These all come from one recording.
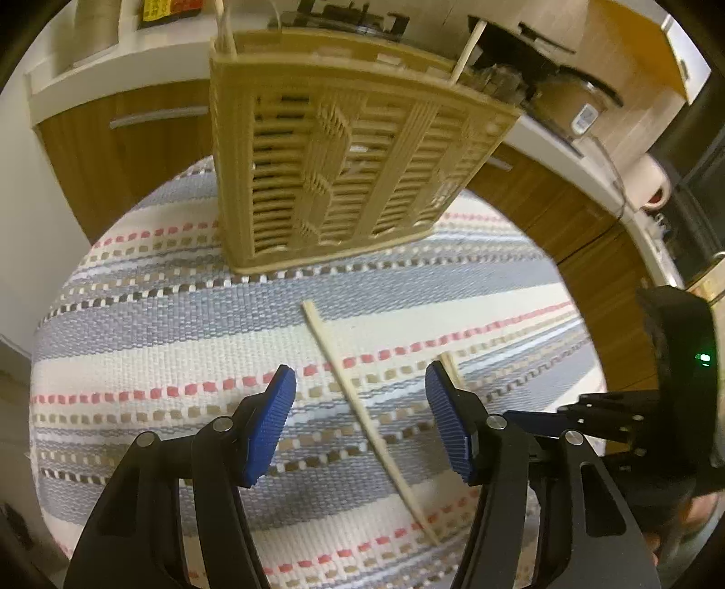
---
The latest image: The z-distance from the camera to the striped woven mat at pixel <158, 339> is 14.6 centimetres.
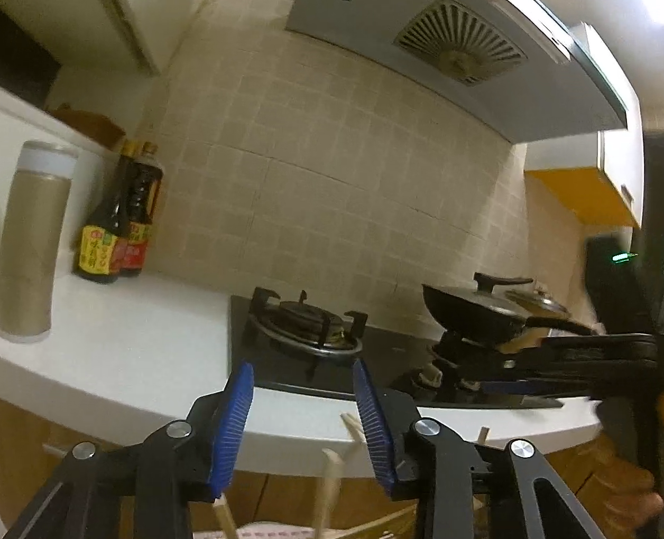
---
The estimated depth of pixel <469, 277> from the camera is 103.9 centimetres.
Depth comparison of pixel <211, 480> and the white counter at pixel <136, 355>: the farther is the white counter at pixel <136, 355>.
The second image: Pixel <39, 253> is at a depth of 22.2 centimetres.
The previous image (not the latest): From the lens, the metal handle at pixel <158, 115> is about 20.8 centimetres away.
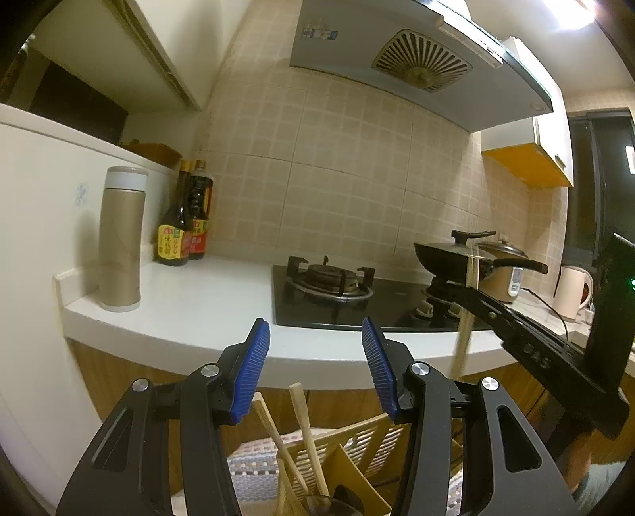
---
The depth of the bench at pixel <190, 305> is 35.4 centimetres.
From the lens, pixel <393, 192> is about 88.5 centimetres away.
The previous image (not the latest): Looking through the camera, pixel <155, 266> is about 73.9 centimetres away.
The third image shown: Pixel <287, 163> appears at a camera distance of 79.3 centimetres.
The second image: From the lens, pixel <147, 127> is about 68.4 centimetres away.
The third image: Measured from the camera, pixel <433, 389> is 7.1 centimetres away.
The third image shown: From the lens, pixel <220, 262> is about 67.9 centimetres away.
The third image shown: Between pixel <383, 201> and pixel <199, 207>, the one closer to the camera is pixel <199, 207>.
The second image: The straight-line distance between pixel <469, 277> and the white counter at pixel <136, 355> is 100.6 centimetres.
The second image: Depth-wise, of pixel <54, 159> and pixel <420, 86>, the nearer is pixel <54, 159>.
